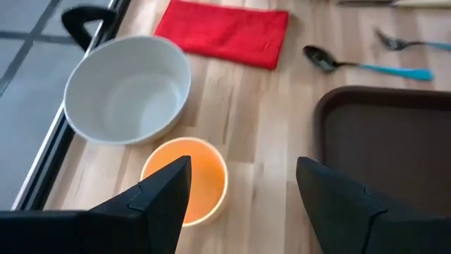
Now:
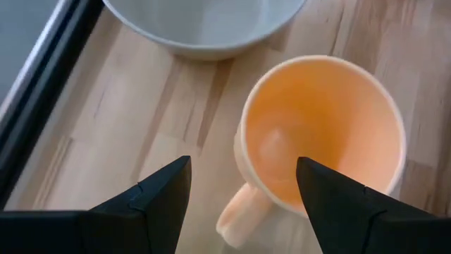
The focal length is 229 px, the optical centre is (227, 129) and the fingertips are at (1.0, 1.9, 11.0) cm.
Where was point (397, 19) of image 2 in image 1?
[268, 89]
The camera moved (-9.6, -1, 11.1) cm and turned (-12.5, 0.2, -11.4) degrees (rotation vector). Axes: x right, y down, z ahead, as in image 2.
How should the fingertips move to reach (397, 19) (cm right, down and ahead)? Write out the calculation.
Same point in image 1: (268, 89)
Lens distortion: small
Without the rotation = (268, 89) rotated by (12.5, -0.2, 11.4) degrees = (282, 45)
Parallax in x = 282 − 397 = -115 px
Pixels from centre = 282 − 227 = 55 px
Depth = (focal length × move right − pixels from centre × move ahead) / parallax = (229 × (-9.6) − 55 × 11.1) / (-115) = (-2198.4 − 610.5) / (-115) = -2808.9 / (-115) = 24.4 cm
Right of the camera ≈ 18.4 cm
Down from the camera ≈ -11.9 cm
From the fingertips = (right, down, depth) − fingertips = (18.4, -11.9, 24.4) − (1.0, 1.9, 11.0) = (17.4, -13.8, 13.4) cm
Between the fingers? no
